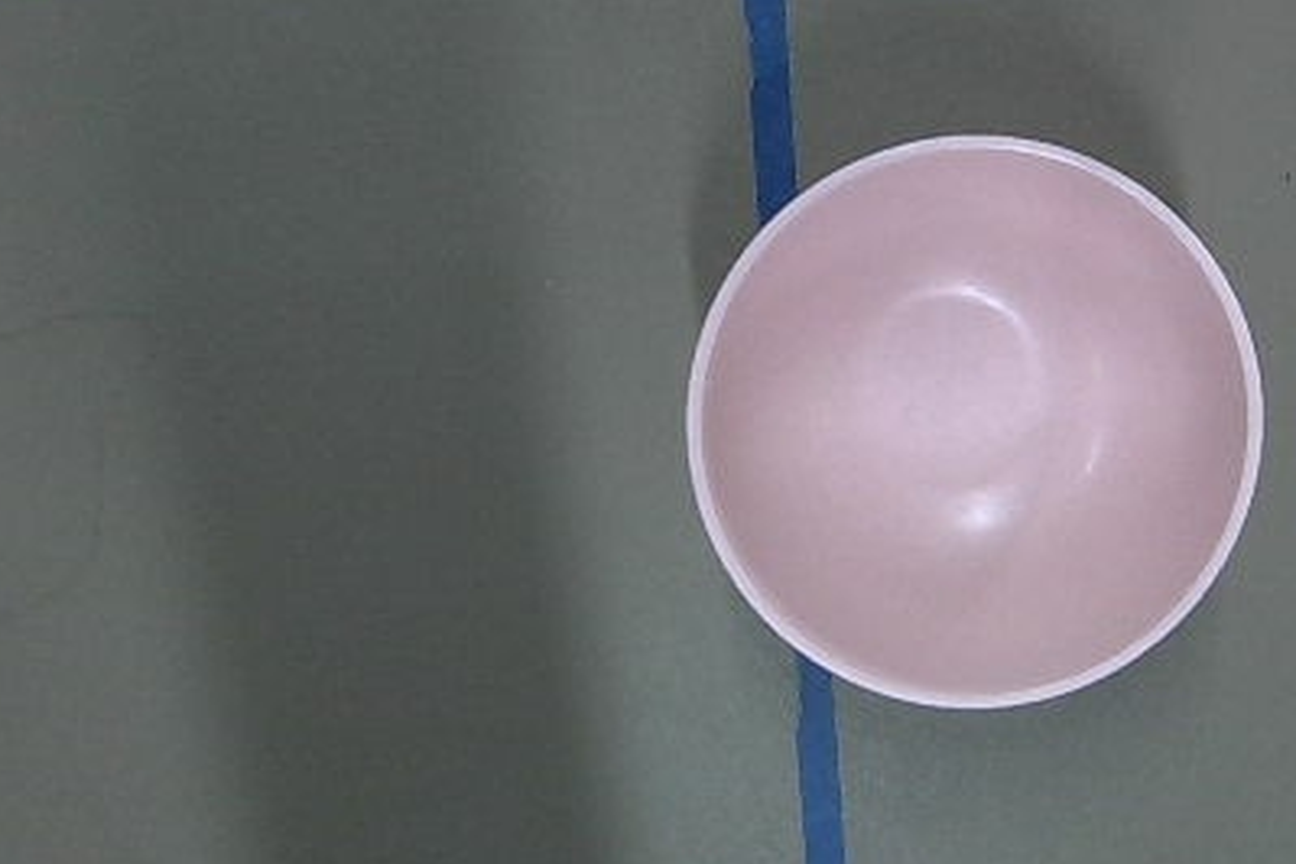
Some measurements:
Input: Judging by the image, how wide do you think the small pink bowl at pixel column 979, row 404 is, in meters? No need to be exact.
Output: Around 0.12 m
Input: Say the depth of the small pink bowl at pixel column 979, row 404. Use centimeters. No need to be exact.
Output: Around 37 cm
